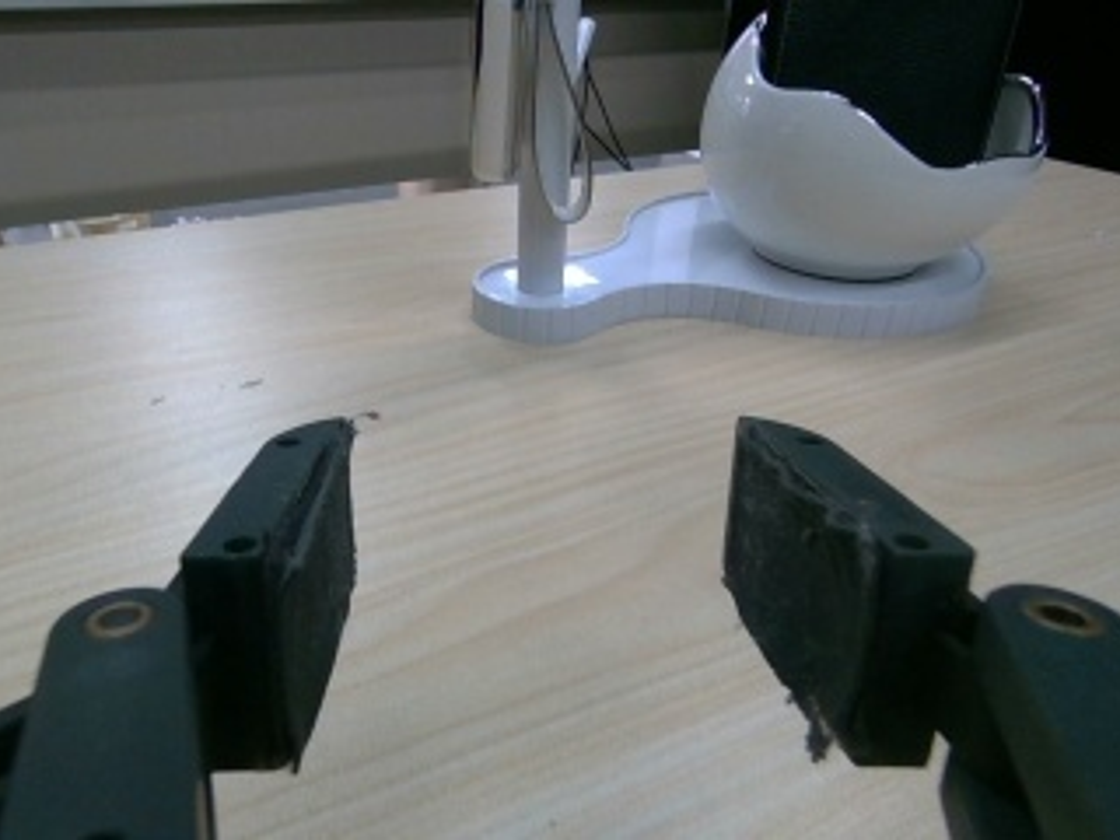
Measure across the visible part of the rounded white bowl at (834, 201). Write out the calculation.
Actual size ≈ 12.7 cm
Edge pixels: (701, 127), (1018, 199)
Size in pixels = √((1018 - 701)² + (199 - 127)²) = 325 px
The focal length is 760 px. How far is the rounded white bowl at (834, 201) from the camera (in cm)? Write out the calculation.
Depth = focal length × actual size / size in pixels = 760 × 12.7 / 325 = 29.7 cm
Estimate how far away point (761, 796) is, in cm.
14.6
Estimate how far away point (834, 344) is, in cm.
31.1
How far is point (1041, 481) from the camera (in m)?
0.23
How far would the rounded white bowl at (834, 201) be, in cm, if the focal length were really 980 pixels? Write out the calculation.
Depth = focal length × actual size / size in pixels = 980 × 12.7 / 325 = 38.3 cm
